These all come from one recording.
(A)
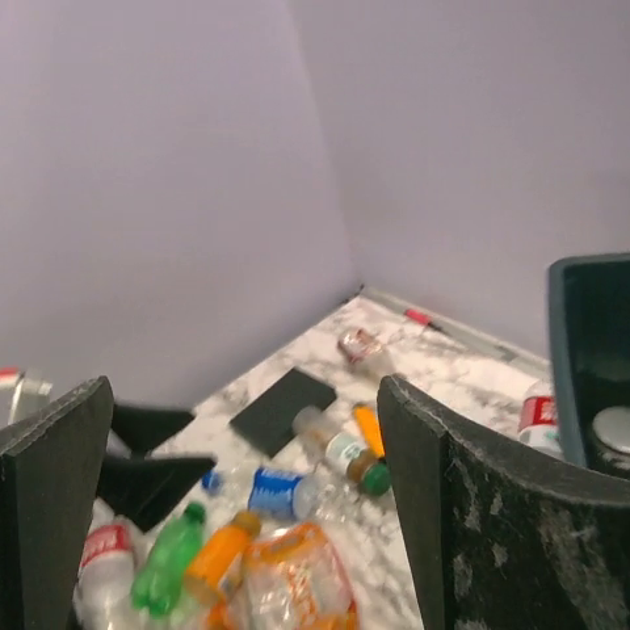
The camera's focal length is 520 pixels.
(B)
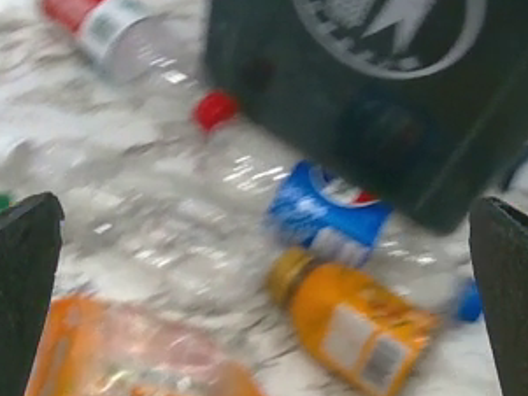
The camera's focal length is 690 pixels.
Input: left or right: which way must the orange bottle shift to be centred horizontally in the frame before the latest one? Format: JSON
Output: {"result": "right"}
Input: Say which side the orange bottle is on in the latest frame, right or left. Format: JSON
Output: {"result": "right"}
